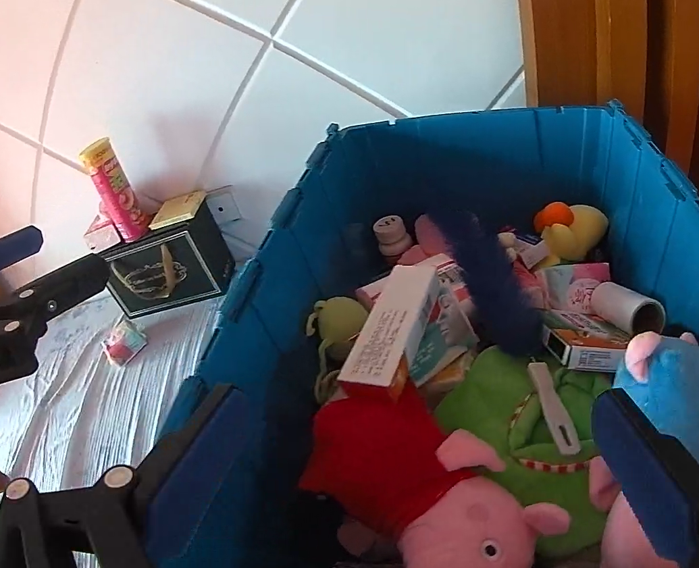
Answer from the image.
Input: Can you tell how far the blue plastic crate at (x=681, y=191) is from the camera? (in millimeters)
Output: about 277mm
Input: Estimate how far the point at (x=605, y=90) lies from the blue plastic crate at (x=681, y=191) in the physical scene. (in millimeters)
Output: about 393mm
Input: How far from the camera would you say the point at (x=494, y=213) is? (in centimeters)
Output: about 58.4cm
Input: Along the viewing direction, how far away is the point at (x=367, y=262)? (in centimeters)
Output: about 59.7cm
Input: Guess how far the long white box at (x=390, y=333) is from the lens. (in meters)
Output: about 0.314m
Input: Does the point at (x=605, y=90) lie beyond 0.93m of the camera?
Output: no
